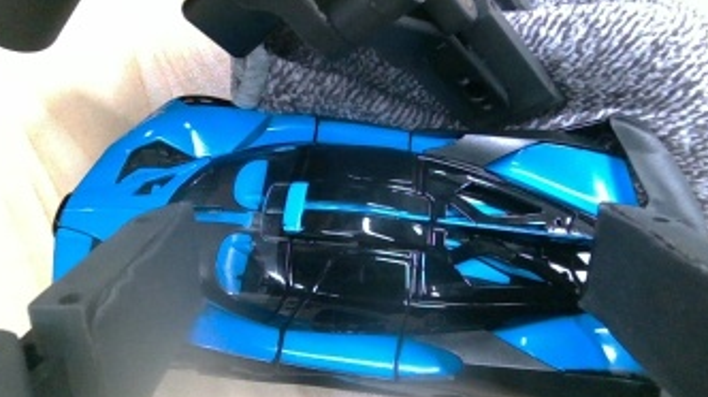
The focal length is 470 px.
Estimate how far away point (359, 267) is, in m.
0.094
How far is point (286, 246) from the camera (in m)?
0.096
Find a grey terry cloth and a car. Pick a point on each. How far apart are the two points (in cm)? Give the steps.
Grey terry cloth: pixel (642, 60), depth ≈ 11.1 cm
Car: pixel (397, 248), depth ≈ 9.4 cm
Gap across the image ≈ 7.5 cm
Depth gap = 11.1 − 9.4 = 1.7 cm
Total distance = √(gap across the image² + depth gap²) = √(7.5² + 1.7²) = 7.7 cm
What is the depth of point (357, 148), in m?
0.112
